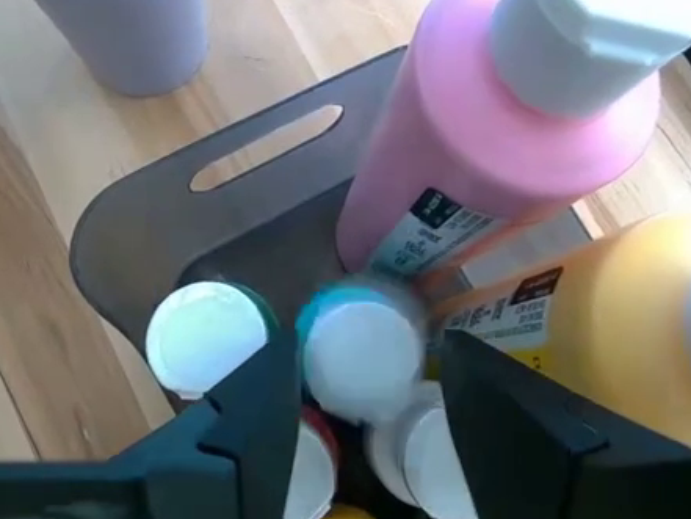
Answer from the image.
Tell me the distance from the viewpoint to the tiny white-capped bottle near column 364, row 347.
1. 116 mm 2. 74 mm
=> 1
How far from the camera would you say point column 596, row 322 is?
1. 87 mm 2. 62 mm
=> 1
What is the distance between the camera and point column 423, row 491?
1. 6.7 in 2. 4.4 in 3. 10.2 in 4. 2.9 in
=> 2
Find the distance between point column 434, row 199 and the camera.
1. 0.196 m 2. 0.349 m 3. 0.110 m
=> 3
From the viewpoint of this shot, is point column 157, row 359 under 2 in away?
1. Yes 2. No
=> 2
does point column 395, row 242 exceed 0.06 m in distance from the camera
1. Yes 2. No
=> 1
